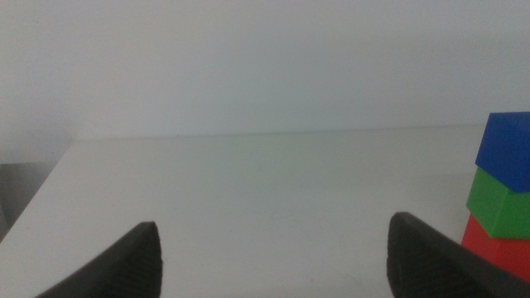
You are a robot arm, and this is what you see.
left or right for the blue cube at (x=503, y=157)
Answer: Right.
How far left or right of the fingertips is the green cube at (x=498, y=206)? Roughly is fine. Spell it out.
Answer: Nineteen centimetres to the right.
